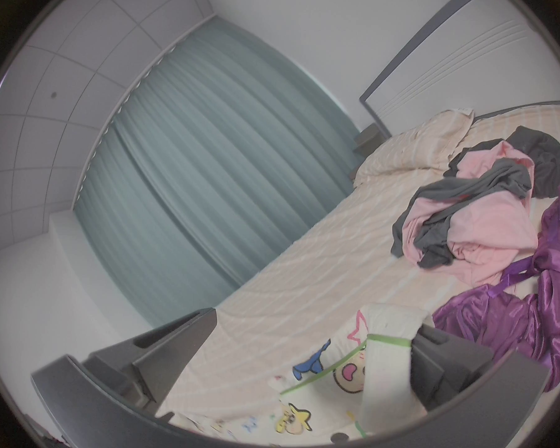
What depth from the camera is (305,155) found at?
1.27 m

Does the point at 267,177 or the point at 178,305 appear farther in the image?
the point at 178,305

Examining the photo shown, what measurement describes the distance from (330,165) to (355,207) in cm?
71.8

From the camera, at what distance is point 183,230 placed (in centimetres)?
138.1

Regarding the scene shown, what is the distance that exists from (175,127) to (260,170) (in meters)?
0.96

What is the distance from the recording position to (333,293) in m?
0.39

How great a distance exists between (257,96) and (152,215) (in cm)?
149.7

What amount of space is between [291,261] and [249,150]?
3.205 feet

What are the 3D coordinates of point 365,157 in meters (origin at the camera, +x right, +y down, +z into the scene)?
(0.782, -0.615, 1.314)

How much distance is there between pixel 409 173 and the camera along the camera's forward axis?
529 mm

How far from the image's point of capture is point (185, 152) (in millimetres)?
1273

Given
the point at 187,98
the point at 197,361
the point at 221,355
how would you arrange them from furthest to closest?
the point at 187,98, the point at 197,361, the point at 221,355

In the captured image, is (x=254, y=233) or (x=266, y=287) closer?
(x=266, y=287)

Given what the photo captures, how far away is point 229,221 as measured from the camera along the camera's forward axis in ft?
4.47

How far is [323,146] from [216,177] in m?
0.97

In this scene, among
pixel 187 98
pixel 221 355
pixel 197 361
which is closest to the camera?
pixel 221 355

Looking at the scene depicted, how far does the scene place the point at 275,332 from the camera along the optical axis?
42.8 cm

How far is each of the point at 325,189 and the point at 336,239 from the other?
782 millimetres

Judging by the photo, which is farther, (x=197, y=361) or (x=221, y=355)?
(x=197, y=361)

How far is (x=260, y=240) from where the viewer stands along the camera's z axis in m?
1.39

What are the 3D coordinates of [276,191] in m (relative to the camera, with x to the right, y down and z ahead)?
(-0.033, -0.271, 1.320)

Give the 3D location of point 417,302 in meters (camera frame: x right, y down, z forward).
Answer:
(0.235, 0.132, 0.201)

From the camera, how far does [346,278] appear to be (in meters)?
0.41
